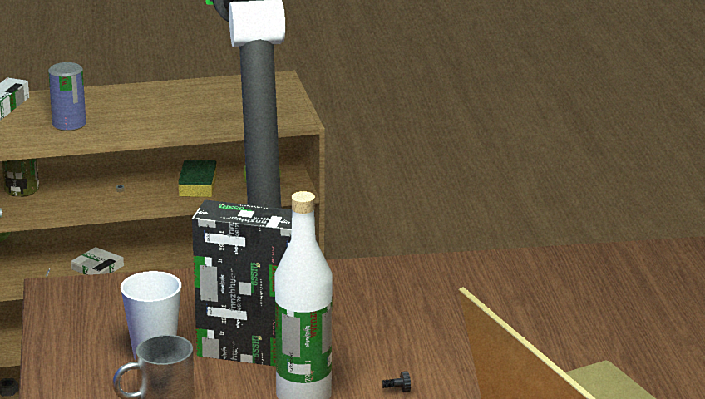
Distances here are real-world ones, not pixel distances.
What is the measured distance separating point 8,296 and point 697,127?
2.60 m

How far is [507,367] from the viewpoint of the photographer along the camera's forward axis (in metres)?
2.22

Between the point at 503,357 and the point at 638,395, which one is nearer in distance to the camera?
the point at 503,357

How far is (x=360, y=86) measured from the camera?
18.351 feet

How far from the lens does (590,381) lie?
7.864 feet

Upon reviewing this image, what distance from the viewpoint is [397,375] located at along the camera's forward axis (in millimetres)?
2428

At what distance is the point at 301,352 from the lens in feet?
7.59

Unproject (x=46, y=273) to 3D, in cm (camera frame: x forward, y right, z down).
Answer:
(352.2, -62.1, 14.9)

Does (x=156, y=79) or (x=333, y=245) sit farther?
(x=156, y=79)

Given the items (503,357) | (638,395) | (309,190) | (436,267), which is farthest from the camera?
(309,190)

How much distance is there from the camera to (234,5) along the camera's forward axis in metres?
2.42

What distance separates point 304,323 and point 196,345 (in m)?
0.23

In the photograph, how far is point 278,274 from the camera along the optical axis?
228.8 centimetres

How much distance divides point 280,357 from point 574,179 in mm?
2778

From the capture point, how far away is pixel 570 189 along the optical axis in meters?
4.94

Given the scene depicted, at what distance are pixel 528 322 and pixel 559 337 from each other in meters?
0.06

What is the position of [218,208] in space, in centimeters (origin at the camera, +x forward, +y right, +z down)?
(239.4, -18.5, 1.2)

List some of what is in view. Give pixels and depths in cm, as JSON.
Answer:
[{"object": "mug", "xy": [160, 369], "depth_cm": 229.9}, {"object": "bolt", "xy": [399, 381], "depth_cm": 237.9}]
